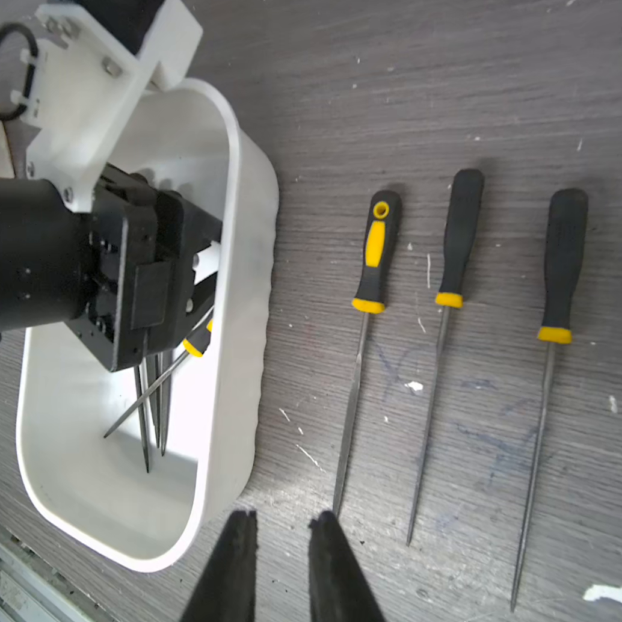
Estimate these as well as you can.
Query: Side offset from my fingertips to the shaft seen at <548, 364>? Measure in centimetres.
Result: 11.4 cm right
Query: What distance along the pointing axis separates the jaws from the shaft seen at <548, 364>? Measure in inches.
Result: about 3.4 in
